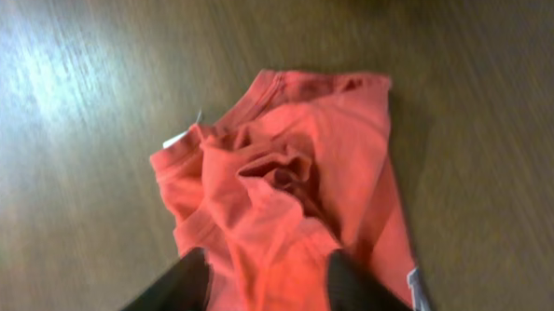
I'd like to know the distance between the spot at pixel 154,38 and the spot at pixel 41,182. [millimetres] approximately 165 millimetres
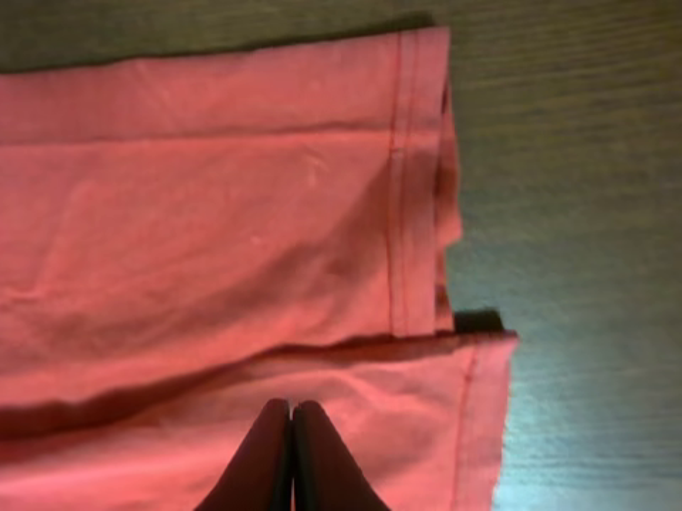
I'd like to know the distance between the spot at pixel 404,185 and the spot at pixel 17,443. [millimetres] approximately 205 millimetres
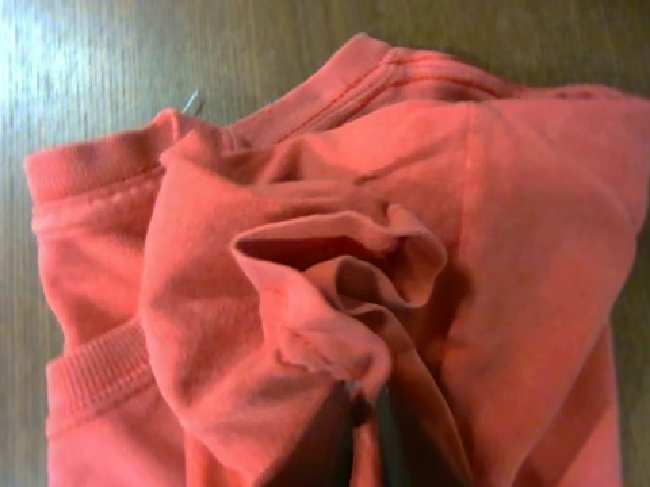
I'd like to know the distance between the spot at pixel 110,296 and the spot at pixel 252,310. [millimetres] approximately 55 millimetres
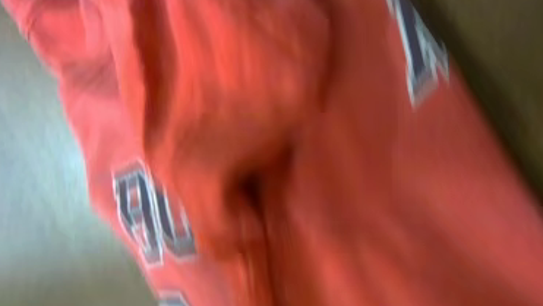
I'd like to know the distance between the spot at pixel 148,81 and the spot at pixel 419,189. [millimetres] approximately 106 millimetres
